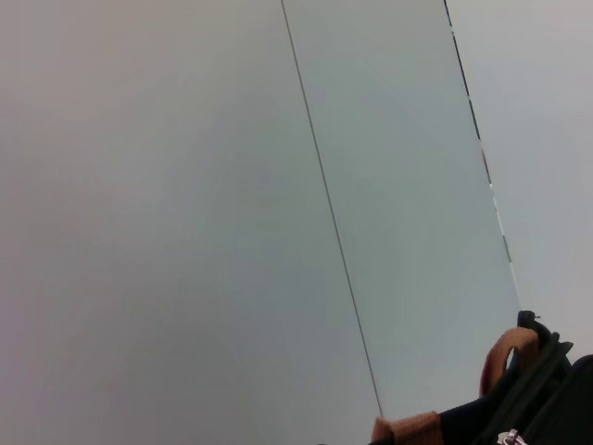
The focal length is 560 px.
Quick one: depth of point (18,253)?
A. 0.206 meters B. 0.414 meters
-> B
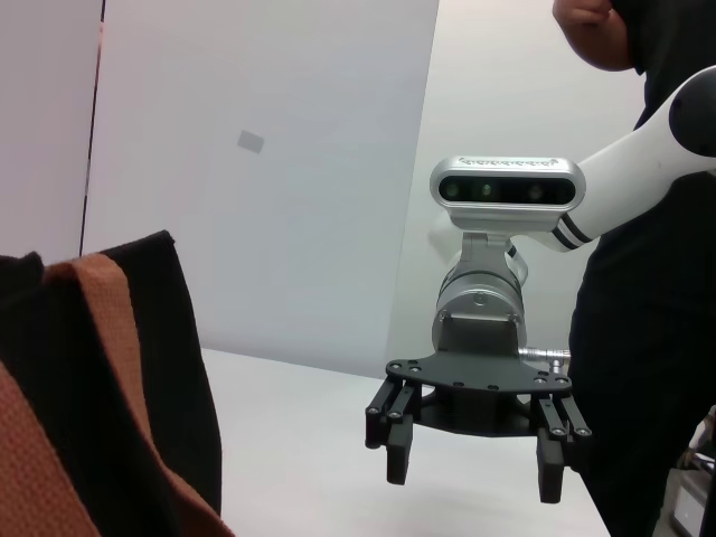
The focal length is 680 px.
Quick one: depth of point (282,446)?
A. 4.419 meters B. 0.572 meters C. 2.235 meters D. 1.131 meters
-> B
